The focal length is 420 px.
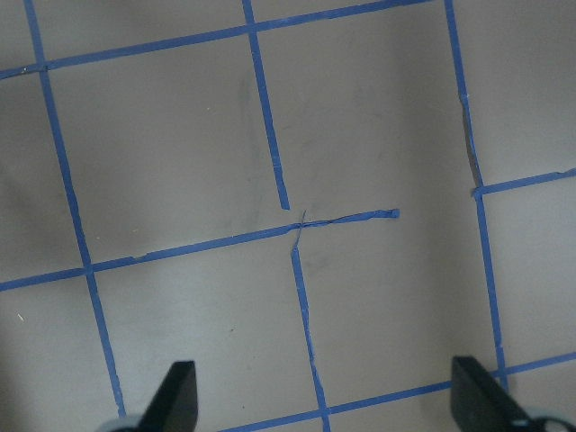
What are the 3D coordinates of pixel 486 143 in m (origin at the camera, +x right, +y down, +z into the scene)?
(0.242, -0.091, 0.513)

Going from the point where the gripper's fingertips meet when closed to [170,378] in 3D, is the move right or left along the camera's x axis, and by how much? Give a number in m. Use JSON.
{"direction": "left", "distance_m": 0.049}

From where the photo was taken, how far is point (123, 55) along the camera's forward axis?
477 millimetres

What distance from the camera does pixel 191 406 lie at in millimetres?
139

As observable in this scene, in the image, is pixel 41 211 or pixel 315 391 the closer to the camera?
pixel 41 211

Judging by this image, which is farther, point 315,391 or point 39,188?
point 315,391

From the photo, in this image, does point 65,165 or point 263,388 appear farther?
point 263,388

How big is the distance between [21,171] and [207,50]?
25.6 centimetres

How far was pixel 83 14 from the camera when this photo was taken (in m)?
0.47

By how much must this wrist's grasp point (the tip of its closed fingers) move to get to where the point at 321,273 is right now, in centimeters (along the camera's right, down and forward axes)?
(2.8, 1.1, 35.3)

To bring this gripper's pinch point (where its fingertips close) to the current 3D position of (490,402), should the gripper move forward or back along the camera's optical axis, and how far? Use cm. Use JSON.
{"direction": "back", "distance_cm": 4.5}

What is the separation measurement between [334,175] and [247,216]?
0.377 feet

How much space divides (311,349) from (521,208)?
1.039ft

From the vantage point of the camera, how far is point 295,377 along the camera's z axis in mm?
523

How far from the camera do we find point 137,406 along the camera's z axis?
0.51m

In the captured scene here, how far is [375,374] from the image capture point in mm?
529

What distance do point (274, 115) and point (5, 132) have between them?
309 mm

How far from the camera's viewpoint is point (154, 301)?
503mm

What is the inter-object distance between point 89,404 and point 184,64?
1.394ft

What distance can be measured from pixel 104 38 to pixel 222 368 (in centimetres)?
41.3

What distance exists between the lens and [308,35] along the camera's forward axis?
0.49 m

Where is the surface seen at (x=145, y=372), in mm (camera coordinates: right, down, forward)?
(-176, 189, 510)

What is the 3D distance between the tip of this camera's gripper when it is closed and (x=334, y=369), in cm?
39.1

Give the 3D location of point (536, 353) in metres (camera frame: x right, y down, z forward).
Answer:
(0.322, 0.177, 0.541)

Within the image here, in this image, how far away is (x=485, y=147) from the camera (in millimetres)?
513
